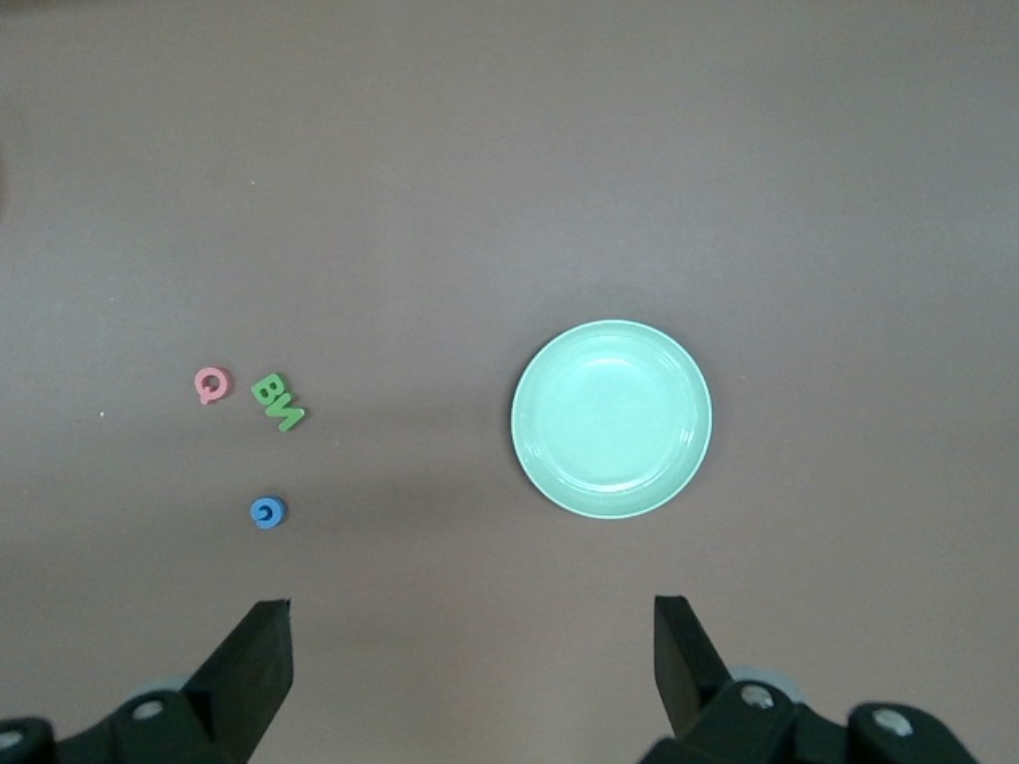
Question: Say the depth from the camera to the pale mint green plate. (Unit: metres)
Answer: about 0.624 metres

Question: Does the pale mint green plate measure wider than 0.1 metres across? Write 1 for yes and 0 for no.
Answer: 1

